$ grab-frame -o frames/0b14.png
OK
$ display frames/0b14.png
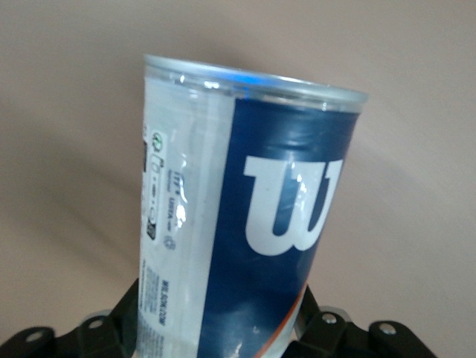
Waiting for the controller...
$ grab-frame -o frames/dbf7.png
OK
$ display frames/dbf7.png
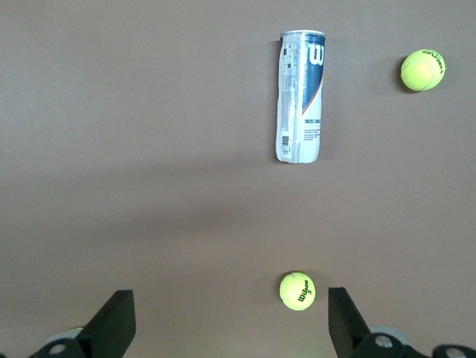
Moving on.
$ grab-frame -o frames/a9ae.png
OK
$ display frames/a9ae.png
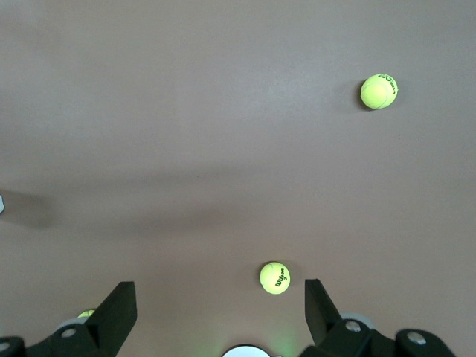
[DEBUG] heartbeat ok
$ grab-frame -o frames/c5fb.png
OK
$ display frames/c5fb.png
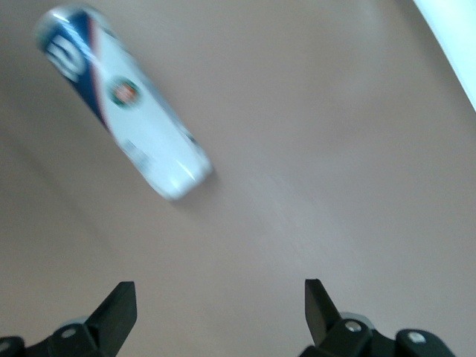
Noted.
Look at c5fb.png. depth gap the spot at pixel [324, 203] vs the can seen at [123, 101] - 11.2 centimetres
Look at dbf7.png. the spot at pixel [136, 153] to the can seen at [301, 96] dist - 32.3 centimetres
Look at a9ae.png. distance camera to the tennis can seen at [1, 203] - 65.5 centimetres
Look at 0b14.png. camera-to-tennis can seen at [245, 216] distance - 8.6 centimetres
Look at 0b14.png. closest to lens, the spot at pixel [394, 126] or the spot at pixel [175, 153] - The spot at pixel [175, 153]
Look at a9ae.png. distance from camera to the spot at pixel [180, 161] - 63.8 centimetres
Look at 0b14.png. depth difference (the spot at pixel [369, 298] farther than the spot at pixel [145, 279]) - 14.3 centimetres
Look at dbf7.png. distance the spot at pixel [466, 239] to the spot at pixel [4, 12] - 94.6 centimetres
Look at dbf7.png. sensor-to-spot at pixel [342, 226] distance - 63.2 centimetres
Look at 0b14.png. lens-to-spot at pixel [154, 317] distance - 10.4 centimetres
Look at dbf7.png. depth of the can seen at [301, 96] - 51.6 centimetres
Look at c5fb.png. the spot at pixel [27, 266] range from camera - 37.4 centimetres
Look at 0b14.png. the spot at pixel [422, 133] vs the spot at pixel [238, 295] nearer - The spot at pixel [238, 295]
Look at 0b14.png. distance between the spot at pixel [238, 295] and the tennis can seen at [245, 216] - 2.9 centimetres
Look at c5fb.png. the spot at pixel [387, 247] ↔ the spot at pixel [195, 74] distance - 36.3 centimetres
